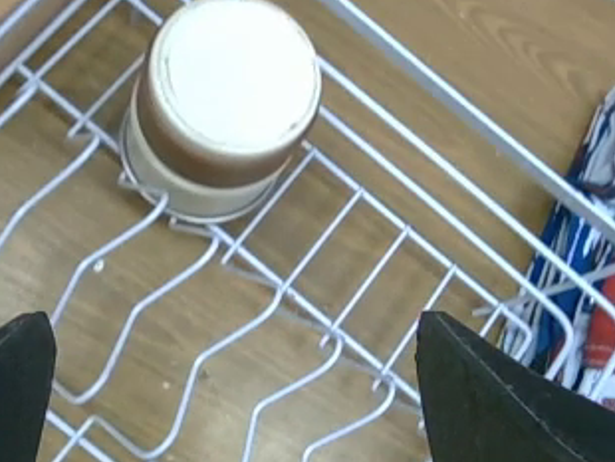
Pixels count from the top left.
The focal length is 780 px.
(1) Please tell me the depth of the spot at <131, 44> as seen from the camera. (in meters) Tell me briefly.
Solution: Approximately 0.39 meters.
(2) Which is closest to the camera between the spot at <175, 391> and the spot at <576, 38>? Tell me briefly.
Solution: The spot at <175, 391>, I think.
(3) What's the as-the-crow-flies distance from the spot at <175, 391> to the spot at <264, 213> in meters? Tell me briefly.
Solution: Estimated: 0.10 meters.
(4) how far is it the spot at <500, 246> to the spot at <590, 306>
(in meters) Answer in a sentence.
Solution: That's roughly 0.05 meters.
